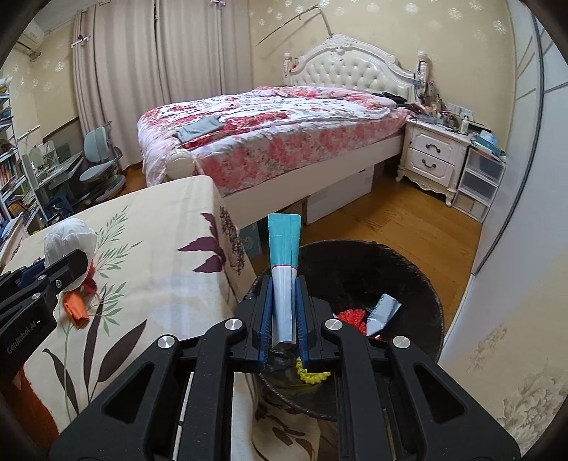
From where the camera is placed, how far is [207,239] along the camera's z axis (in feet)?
0.904

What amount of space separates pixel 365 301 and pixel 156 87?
10.023ft

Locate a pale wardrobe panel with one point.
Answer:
(515, 284)

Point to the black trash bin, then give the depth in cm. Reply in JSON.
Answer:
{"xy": [401, 270], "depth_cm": 31.1}

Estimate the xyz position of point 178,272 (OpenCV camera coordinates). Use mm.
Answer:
(-124, 50, 229)

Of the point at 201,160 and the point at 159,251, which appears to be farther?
the point at 201,160

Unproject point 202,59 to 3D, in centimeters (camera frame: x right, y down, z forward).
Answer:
(-111.0, -227.2, 212.3)

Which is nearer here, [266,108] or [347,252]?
[347,252]

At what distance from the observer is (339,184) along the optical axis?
4.122 feet

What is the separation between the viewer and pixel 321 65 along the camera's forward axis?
6.503 feet

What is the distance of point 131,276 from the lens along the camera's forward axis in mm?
219

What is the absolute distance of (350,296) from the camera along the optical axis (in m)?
0.378

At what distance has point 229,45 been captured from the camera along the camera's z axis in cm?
222.2

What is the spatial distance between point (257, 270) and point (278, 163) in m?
0.505

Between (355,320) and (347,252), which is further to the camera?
(347,252)

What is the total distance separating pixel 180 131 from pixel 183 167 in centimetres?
25.3

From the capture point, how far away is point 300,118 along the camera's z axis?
2.862ft

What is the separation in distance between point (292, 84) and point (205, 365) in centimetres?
310.1

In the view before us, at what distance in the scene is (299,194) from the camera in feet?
3.391
